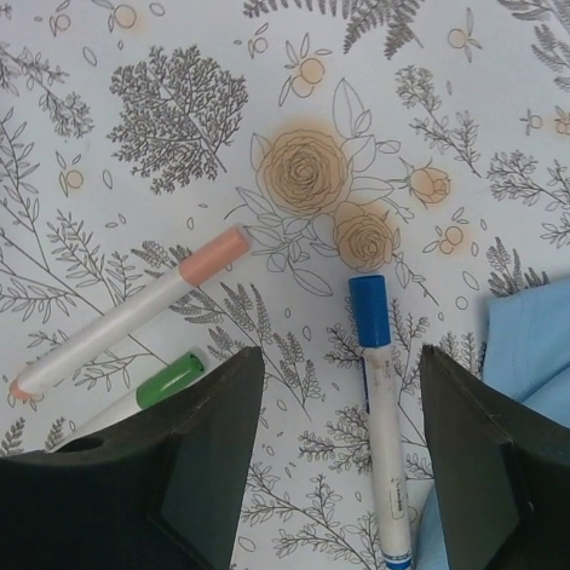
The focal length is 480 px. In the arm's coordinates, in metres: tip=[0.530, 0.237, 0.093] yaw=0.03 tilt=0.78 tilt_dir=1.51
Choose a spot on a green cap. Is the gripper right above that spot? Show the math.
Green cap: pixel (188, 368)
Going straight down, the gripper lands at: (329, 321)
Gap right in the image ≈ -0.064 m
Gap up in the image ≈ -0.019 m
Image right, in the arm's axes = (cos(yaw), sin(yaw)) = (cos(0.03), sin(0.03)) = (1.000, 0.030)
Image up, in the arm's axes = (-sin(yaw), cos(yaw)) = (-0.030, 1.000)
Move = gap right × image right + gap up × image up = -0.064 × (1.000, 0.030) + (-0.019) × (-0.030, 1.000) = (-0.063, -0.021) m
New position = tip + move = (0.530, 0.237) + (-0.063, -0.021) = (0.467, 0.216) m
Distance to move = √((-0.063)² + (-0.021)²) = 0.066 m
Lined up (within 0.02 m)? 0.066 ≥ 0.02, so no
